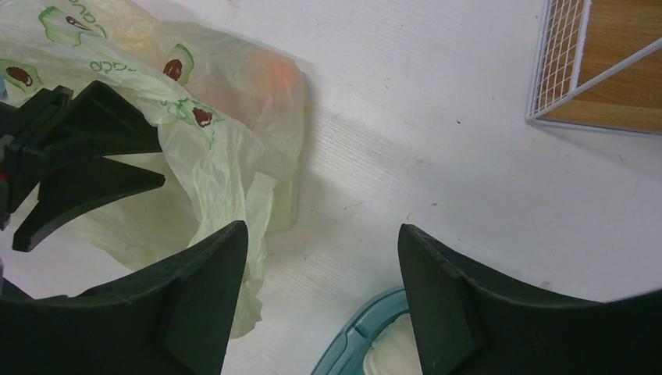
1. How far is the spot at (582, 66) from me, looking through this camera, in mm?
316
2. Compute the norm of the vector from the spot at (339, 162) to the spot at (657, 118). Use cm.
29.7
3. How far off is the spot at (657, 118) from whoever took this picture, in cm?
30.6
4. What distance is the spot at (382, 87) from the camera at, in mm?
362
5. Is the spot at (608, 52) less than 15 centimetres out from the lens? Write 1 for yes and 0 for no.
0
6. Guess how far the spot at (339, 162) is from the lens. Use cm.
36.7
